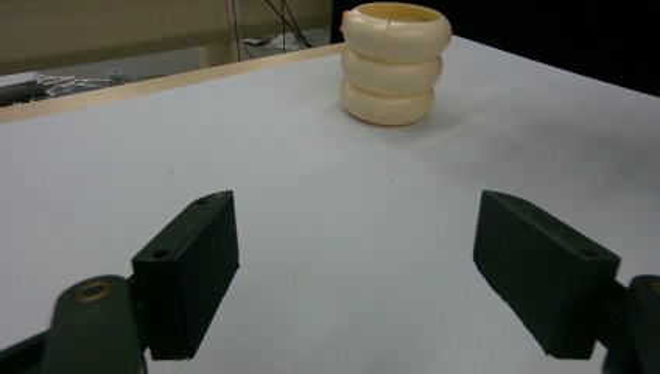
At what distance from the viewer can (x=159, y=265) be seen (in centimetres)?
6.6

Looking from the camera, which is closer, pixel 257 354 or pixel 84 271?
pixel 257 354

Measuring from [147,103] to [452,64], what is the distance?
42.0 centimetres

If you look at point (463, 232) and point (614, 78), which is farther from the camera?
point (614, 78)

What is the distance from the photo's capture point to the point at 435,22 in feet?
0.98

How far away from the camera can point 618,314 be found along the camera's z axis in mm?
63

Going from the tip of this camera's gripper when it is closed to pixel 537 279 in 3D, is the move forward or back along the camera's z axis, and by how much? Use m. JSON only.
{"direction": "back", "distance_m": 0.037}

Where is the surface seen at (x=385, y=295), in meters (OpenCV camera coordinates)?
(0.032, 0.063, 0.198)

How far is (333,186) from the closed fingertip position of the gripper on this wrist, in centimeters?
15.9

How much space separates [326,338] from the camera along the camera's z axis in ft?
0.58

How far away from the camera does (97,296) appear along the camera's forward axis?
2.42 inches

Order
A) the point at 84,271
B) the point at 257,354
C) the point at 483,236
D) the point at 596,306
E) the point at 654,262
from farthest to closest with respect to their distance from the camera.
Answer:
the point at 654,262 → the point at 84,271 → the point at 257,354 → the point at 483,236 → the point at 596,306

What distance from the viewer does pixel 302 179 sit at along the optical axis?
10.92 inches

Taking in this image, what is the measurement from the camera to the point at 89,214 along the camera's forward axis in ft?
0.76

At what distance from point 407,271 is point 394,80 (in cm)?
18.2

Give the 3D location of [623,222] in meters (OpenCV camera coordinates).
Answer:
(0.226, 0.027, 0.258)

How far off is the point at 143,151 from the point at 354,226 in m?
0.20

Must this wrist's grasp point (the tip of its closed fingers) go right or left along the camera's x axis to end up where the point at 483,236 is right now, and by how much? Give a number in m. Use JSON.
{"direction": "right", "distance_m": 0.036}

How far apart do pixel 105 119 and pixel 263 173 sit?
18.5cm

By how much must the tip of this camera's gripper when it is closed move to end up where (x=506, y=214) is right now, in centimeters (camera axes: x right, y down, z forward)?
(3.7, 0.0, -2.5)

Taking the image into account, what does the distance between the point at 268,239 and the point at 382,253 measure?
0.249 feet

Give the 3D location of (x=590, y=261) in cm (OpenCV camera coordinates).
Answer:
(5.1, 1.4, 6.5)

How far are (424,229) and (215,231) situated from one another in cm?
18.4

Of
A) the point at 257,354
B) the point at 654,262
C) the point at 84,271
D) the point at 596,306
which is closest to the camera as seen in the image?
the point at 596,306

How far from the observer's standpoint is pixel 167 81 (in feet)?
1.45

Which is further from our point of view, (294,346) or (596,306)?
(294,346)

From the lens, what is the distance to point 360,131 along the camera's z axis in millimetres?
341
